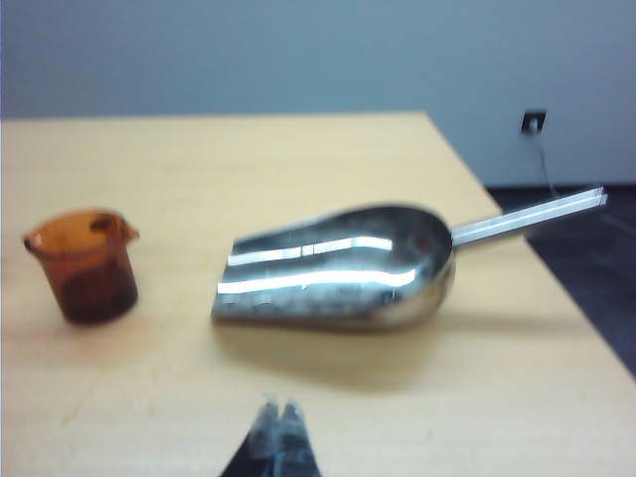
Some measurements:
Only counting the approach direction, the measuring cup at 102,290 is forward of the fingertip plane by 16.9 cm.
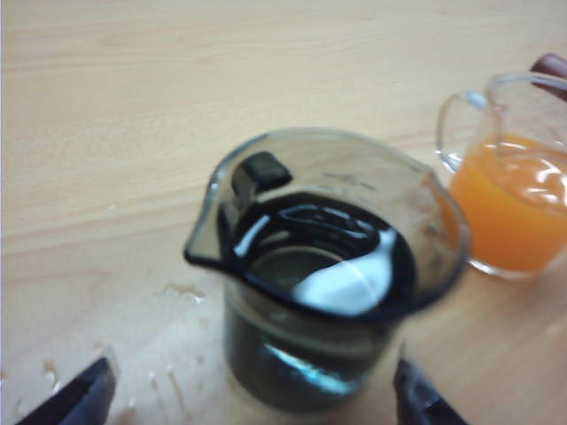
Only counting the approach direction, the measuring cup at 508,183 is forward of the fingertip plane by 6.3 cm.
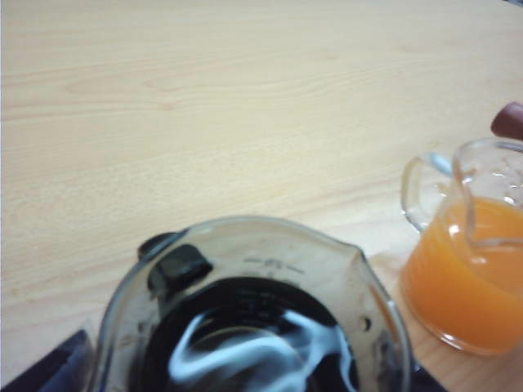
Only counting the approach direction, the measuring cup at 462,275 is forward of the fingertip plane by 3.1 cm.
